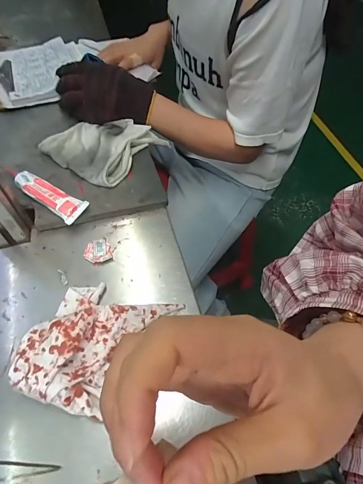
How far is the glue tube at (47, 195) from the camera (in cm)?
40.8
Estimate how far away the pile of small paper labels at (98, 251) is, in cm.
37.9
